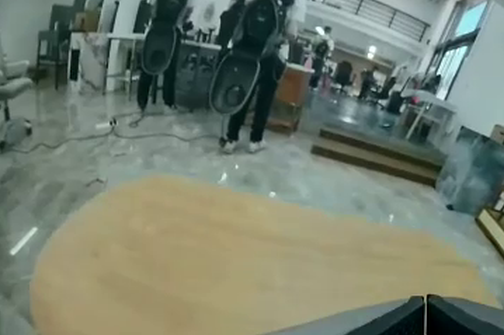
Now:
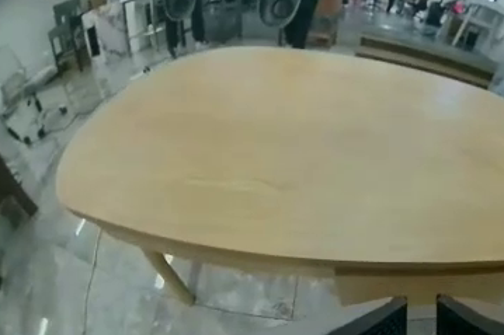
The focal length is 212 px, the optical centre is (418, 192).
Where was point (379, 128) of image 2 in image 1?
[283, 318]
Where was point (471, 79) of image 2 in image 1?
[419, 173]
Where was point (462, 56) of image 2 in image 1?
[413, 150]
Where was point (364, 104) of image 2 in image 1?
[275, 284]
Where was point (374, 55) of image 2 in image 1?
[328, 149]
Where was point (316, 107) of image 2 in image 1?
[234, 291]
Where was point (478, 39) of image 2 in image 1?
[430, 132]
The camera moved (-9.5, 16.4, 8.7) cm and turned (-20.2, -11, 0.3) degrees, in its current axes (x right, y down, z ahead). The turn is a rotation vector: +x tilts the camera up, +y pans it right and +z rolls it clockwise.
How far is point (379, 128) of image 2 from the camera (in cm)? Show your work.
Match in image 1: (283, 318)
Lens distortion: too large to triangulate
Depth by eye: about 25.9 cm
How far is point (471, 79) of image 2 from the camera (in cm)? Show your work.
Match in image 1: (419, 173)
Lens distortion: too large to triangulate
Depth by eye: about 210.4 cm
